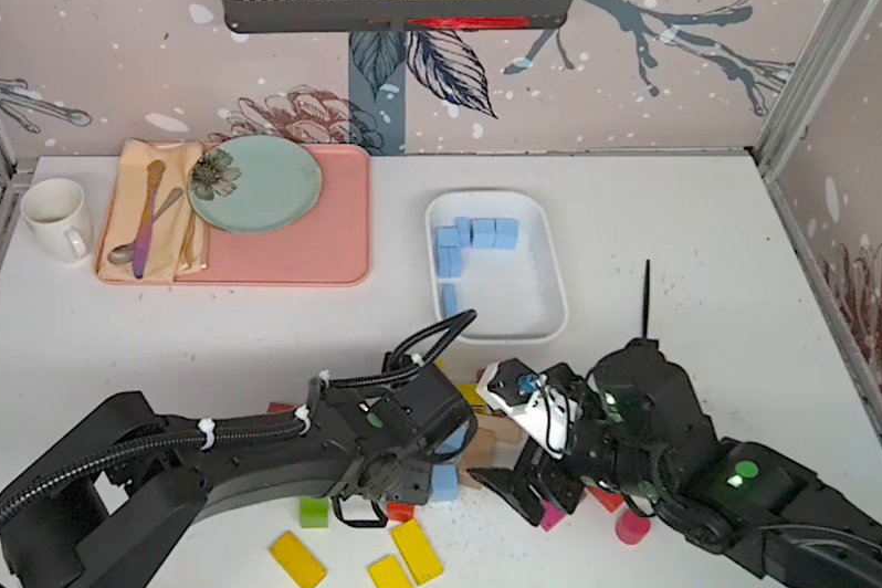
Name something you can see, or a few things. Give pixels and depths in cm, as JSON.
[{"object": "yellow block", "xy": [308, 575], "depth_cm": 83.7}, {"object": "purple handled spoon", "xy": [140, 252], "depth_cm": 110.6}, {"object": "yellow block", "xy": [426, 564], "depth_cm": 84.3}]
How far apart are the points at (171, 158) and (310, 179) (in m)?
0.217
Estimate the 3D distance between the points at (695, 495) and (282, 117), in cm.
80.8
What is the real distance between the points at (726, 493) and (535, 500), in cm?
17.8
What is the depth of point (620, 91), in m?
1.193
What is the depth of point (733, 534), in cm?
56.4
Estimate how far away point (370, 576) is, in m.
0.840
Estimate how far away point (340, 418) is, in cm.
64.1
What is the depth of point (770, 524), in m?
0.542
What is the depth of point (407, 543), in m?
0.861
